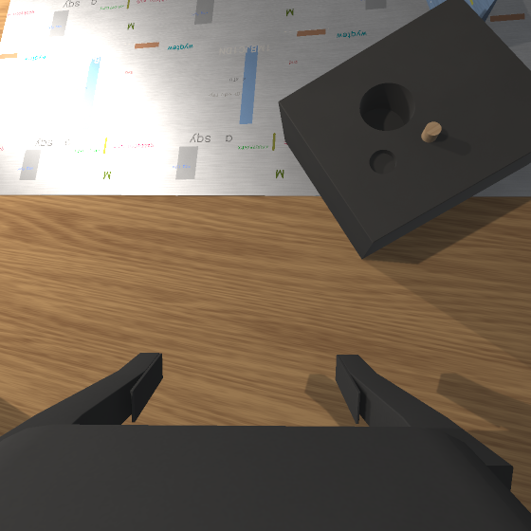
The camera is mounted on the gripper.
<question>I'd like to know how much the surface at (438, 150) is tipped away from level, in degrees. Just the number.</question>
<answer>0</answer>
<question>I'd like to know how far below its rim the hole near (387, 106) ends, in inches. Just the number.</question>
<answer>1.0</answer>
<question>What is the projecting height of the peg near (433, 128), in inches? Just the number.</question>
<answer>0.3</answer>
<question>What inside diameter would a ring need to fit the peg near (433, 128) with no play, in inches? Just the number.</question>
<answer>0.3</answer>
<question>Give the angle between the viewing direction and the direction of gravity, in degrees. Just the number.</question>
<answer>14</answer>
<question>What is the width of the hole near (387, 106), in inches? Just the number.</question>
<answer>1.3</answer>
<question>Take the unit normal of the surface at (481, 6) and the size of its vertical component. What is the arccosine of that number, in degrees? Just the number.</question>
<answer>79</answer>
